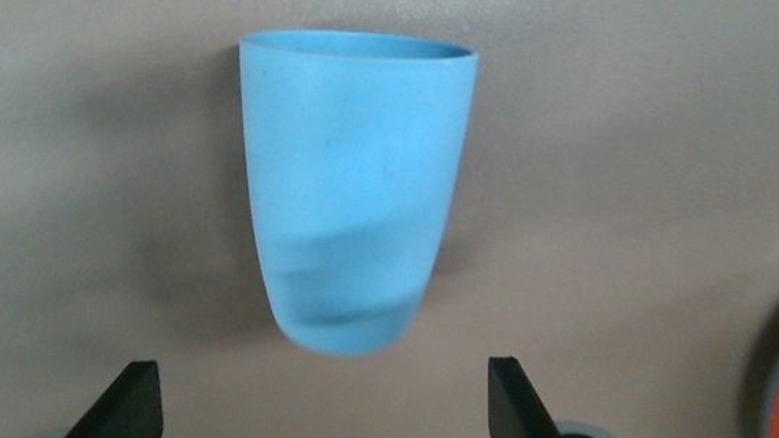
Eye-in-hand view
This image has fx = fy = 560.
**how much to move the arm left or right and up or down so it lines up with the cup at pixel [356, 115]**
0.9 cm to the right, 7.4 cm up.

**How far forward along the approach axis does the cup at pixel [356, 115] sit relative to the gripper's fingertips?**
0.5 cm.

